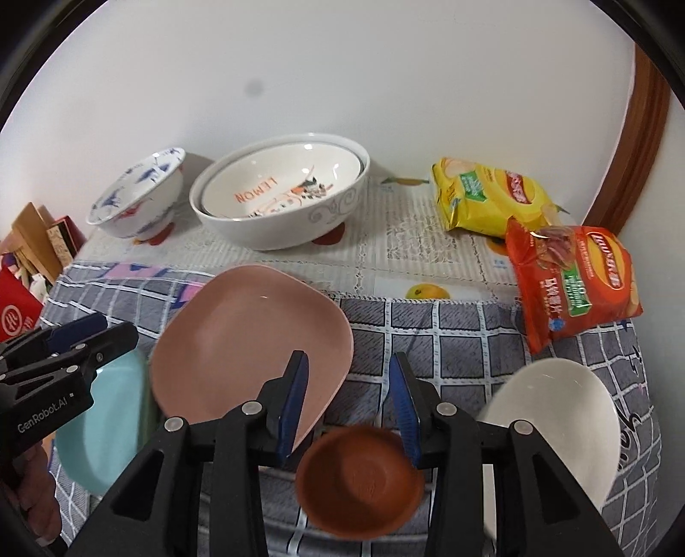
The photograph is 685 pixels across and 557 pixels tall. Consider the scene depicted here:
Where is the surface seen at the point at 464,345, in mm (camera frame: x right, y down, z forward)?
(92, 42, 192)

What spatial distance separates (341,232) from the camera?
11.04 inches

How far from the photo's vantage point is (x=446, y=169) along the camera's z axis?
269 millimetres

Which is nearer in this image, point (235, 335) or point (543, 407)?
point (543, 407)

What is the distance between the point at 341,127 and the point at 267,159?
0.108 meters

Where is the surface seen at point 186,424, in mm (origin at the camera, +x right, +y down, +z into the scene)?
(-51, 42, 64)

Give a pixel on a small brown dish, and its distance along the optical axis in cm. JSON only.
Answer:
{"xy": [360, 484], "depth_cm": 13.0}

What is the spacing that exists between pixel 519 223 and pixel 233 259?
0.292 metres

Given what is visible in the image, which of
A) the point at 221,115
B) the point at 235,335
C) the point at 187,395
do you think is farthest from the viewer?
the point at 221,115

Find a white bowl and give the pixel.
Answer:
[556,428]

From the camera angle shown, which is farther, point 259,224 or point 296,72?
point 296,72

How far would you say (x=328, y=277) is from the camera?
9.06 inches

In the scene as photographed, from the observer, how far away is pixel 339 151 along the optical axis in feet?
0.946

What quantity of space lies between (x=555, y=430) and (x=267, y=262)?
0.954 ft

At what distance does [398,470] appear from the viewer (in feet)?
0.415

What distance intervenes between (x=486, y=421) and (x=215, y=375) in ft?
0.609

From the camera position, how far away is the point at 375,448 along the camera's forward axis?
0.135 meters

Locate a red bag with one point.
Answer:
(17, 317)

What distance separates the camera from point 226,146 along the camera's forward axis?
32.4cm

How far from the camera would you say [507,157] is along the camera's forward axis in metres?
0.300
